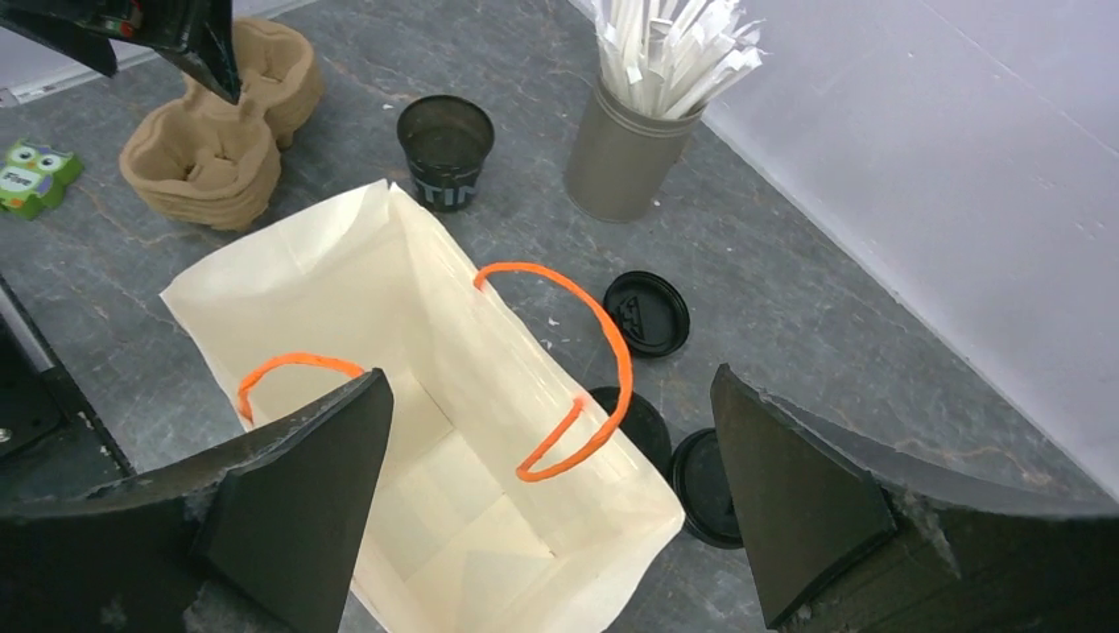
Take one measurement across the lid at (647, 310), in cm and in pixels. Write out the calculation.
Physical span: about 9.3 cm
Opposite edges: (624, 273), (673, 351)
Span in pixels = sqrt((673 - 624)^2 + (351 - 273)^2) = 92 px
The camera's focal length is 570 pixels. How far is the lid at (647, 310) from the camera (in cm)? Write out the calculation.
Distance from the camera = focal length * physical span / span in pixels = 570 * 9.3 / 92 = 57.6 cm
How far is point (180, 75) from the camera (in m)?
0.604
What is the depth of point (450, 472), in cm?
48.7
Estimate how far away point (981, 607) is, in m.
0.058
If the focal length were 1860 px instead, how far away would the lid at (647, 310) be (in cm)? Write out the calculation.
Distance from the camera = focal length * physical span / span in pixels = 1860 * 9.3 / 92 = 188.0 cm
